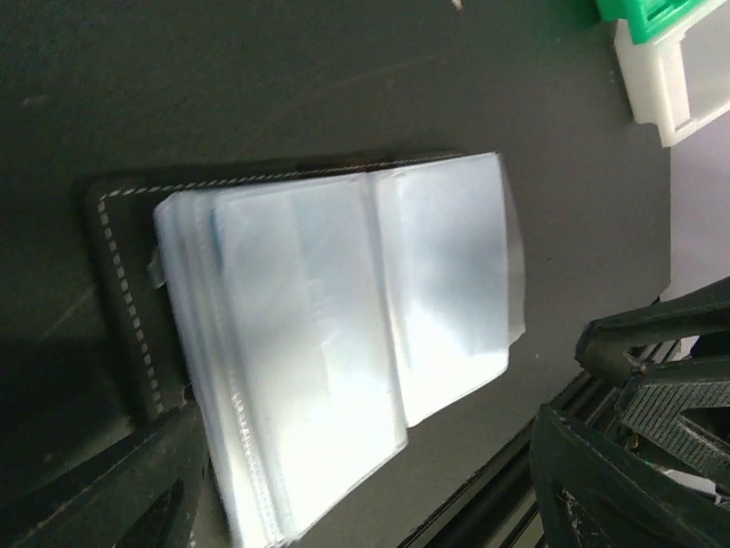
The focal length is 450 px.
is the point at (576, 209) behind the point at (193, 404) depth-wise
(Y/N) Y
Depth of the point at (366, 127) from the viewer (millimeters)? Somewhere near 159 mm.
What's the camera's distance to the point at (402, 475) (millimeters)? Depth: 180 mm.
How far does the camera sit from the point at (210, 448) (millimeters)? Somewhere near 104 mm.
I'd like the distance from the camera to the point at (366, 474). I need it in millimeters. The camera is 144 mm from the point at (366, 474).
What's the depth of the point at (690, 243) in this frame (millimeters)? Approximately 620 mm.
